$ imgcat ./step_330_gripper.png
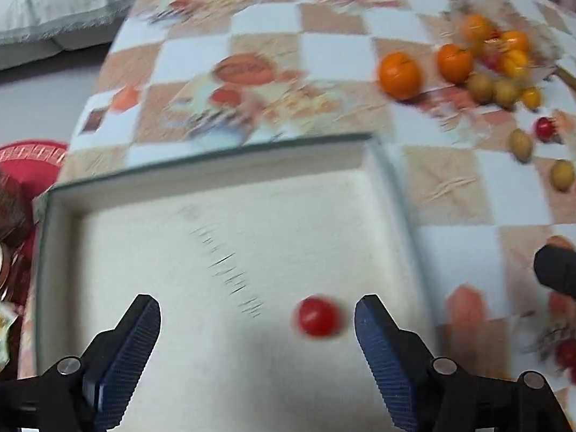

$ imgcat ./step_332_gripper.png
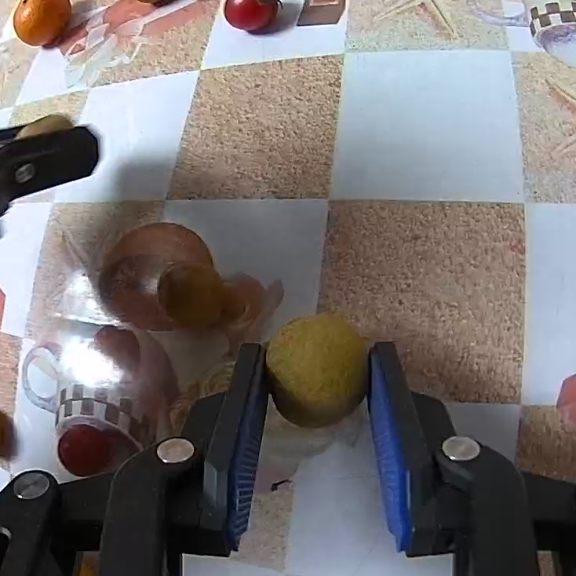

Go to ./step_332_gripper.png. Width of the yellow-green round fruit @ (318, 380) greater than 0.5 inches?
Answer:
Yes.
